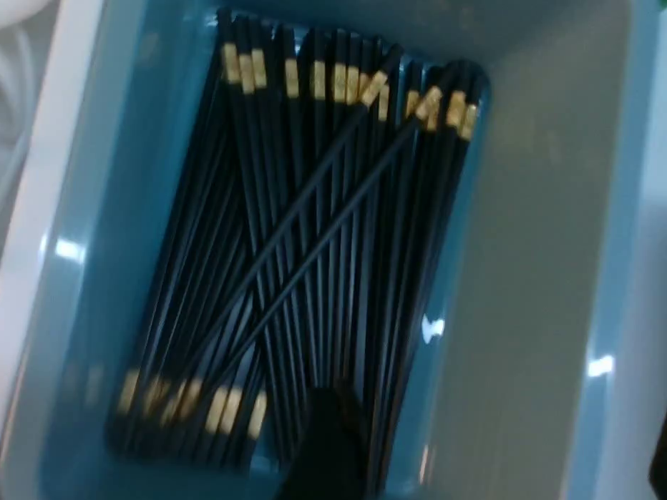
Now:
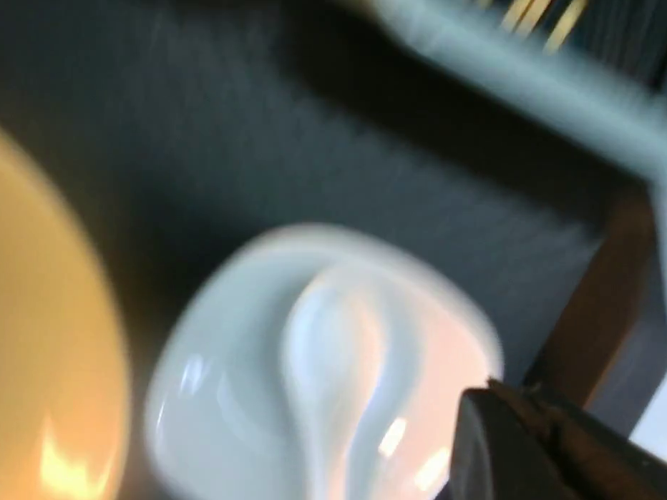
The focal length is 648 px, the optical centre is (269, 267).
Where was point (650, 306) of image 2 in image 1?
out of view
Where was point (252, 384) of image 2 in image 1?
out of view
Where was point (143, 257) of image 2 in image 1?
out of view
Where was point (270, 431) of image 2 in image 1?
out of view
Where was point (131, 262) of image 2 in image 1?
out of view
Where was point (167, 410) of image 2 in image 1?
out of view
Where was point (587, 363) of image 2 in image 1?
out of view
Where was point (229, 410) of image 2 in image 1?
out of view
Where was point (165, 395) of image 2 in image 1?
out of view
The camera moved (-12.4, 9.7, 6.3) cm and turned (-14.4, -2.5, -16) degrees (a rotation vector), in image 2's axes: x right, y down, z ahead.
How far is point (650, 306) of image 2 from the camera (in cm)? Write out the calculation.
In image 1: out of view, so can't triangulate
Depth by eye ≈ 28.5 cm
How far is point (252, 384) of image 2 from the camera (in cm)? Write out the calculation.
In image 1: out of view, so can't triangulate
Depth by eye ≈ 27.4 cm
